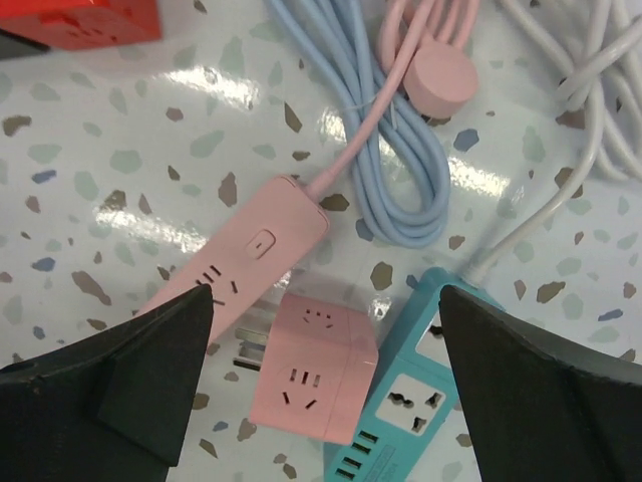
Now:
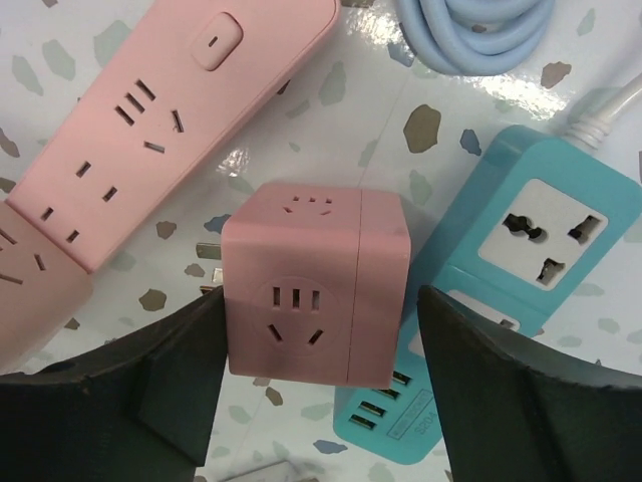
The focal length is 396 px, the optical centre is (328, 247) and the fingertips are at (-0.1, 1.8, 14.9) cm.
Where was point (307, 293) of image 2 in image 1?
[312, 375]
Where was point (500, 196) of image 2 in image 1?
[426, 312]
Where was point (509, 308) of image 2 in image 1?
[438, 385]
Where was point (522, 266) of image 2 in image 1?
[442, 357]
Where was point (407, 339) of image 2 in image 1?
[373, 409]
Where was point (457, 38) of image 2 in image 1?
[396, 230]
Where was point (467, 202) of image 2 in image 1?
[409, 318]
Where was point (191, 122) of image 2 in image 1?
[242, 287]
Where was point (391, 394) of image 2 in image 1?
[364, 450]
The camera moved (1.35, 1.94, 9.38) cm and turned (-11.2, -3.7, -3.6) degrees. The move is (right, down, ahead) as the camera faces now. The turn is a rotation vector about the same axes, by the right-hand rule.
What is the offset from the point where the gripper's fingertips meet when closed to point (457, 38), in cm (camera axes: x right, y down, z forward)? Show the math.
In image 1: (396, 230)
Lens distortion: small
Without the rotation = (396, 230) rotated by (11.2, 3.7, 3.6) degrees = (428, 155)
Disparity in y = 155 - 38 = 117 px
Pixels from centre = 155 - 247 = -92 px
Depth = (focal length × move down - pixels from centre × move ahead) / disparity = (396 × 1.94 - (-92) × 9.38) / 117 = (768.24 - (-862.96)) / 117 = 1631.2 / 117 = 13.9 cm
Right of the camera = (x - centre x) × depth / focal length = (457 - 328) × 13.9 / 396 = 4.5 cm
Down from the camera = (y - centre y) × depth / focal length = (38 - 247) × 13.9 / 396 = -7.3 cm
From the fingertips = (right, down, depth) - fingertips = (4.5, -7.3, 13.9) - (-0.1, 1.8, 14.9) = (4.6, -9.1, -1.0) cm
Would closing now pinch that exact spot? no
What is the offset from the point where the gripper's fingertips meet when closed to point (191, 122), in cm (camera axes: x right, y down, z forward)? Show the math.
In image 1: (242, 287)
Lens distortion: small
Without the rotation = (242, 287) rotated by (11.2, 3.7, 3.6) degrees = (269, 205)
Disparity in y = 205 - 122 = 83 px
Pixels from centre = 205 - 247 = -42 px
Depth = (focal length × move down - pixels from centre × move ahead) / disparity = (396 × 1.94 - (-42) × 9.38) / 83 = (768.24 - (-393.96)) / 83 = 1162.2 / 83 = 14.0 cm
Right of the camera = (x - centre x) × depth / focal length = (191 - 328) × 14.0 / 396 = -4.8 cm
Down from the camera = (y - centre y) × depth / focal length = (122 - 247) × 14.0 / 396 = -4.4 cm
From the fingertips = (right, down, depth) - fingertips = (-4.8, -4.4, 14.0) - (-0.1, 1.8, 14.9) = (-4.7, -6.2, -0.9) cm
Would closing now pinch that exact spot? no
